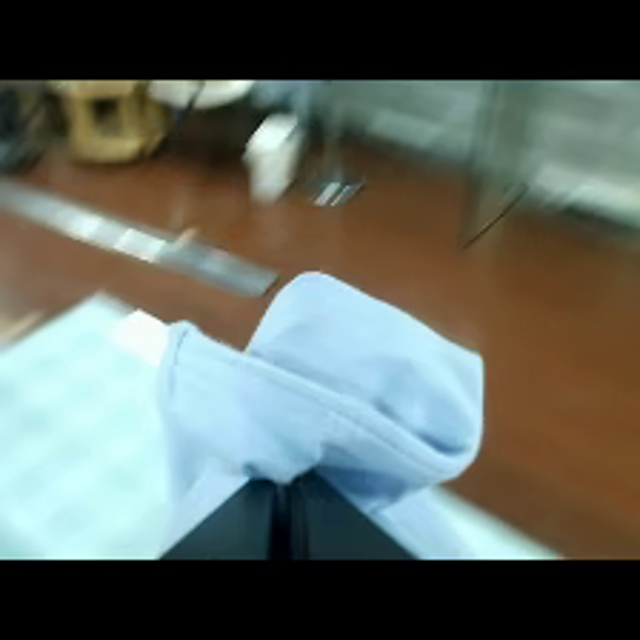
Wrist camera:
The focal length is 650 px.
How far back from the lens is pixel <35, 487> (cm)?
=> 77.7 centimeters
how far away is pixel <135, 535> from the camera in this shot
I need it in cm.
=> 73.0 centimeters
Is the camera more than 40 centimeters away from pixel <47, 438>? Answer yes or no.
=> yes
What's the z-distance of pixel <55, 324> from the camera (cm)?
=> 98.8 centimeters
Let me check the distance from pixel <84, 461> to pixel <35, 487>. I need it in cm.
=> 6.2 centimeters
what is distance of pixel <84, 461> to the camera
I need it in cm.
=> 80.3 centimeters
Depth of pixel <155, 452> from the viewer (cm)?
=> 81.4 centimeters
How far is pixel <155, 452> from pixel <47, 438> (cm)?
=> 14.1 centimeters
